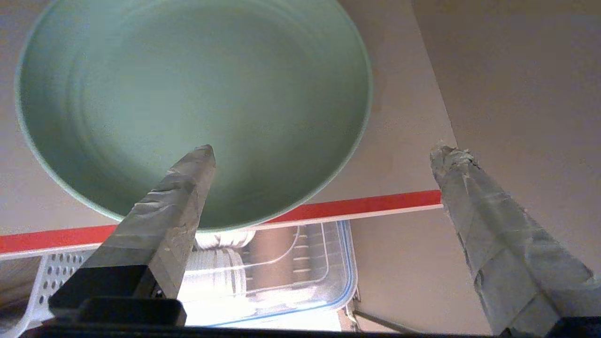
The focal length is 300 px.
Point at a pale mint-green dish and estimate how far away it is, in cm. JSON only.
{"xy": [155, 78], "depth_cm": 20.8}
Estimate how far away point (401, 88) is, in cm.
22.8
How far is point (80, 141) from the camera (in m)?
0.176
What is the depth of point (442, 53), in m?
0.218
